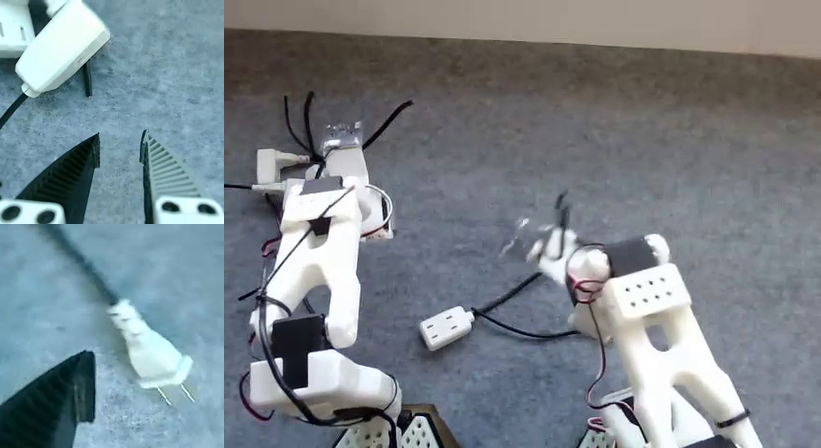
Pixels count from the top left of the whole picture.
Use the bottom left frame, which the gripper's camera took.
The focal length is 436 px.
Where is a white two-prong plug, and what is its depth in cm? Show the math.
Position in the image: (150, 355)
Edges: (135, 371), (165, 339)
Size in the image = √((165 − 135)² + (371 − 339)²) = 44 px
Actual size ≈ 2.0 cm
Depth = focal length × actual size / size in the image = 436 × 2.0 / 44 = 19.8 cm
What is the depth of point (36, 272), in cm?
17.0
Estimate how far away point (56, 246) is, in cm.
16.7
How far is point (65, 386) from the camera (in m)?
0.109
